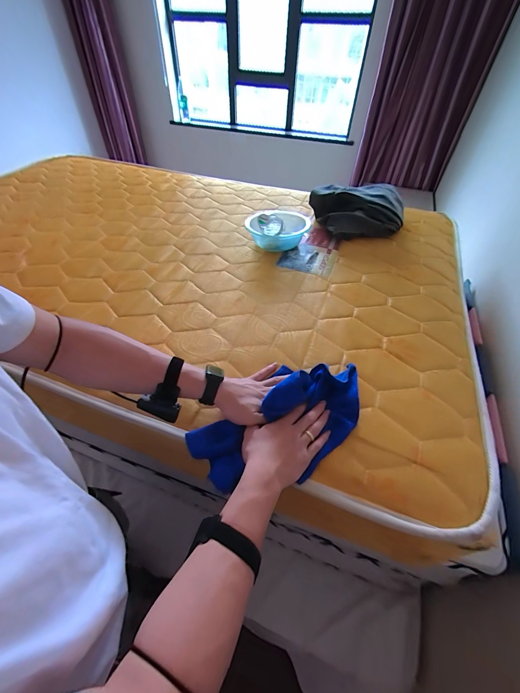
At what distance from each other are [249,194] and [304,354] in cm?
95.6

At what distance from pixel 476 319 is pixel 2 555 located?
4.130ft

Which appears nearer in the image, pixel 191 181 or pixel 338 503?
pixel 338 503

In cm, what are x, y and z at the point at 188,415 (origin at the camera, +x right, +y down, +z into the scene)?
(-13.5, 12.9, 53.7)

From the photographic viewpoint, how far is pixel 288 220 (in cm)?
99.6

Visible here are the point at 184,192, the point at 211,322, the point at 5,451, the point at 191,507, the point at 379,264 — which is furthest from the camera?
the point at 184,192

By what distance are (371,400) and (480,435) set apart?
0.590ft

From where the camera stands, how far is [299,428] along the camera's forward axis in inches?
19.12

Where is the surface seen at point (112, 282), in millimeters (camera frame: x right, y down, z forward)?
(-409, -177, 798)

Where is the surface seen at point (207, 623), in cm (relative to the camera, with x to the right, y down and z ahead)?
(-5.0, 26.3, 27.3)

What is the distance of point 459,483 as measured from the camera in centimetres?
44.3

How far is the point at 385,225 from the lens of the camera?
912mm

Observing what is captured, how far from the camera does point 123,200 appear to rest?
1.184 metres

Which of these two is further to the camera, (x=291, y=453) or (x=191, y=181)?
(x=191, y=181)

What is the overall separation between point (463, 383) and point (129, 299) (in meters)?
0.783

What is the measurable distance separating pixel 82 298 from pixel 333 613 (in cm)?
109.9

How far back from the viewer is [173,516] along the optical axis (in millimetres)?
997

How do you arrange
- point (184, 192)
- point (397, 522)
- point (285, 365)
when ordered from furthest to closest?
point (184, 192), point (285, 365), point (397, 522)

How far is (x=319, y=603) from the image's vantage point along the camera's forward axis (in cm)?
81.3

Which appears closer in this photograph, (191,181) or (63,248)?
(63,248)

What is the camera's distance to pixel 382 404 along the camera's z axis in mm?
525

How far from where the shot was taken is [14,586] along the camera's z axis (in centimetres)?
16.4

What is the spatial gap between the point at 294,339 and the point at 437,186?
2.363 metres
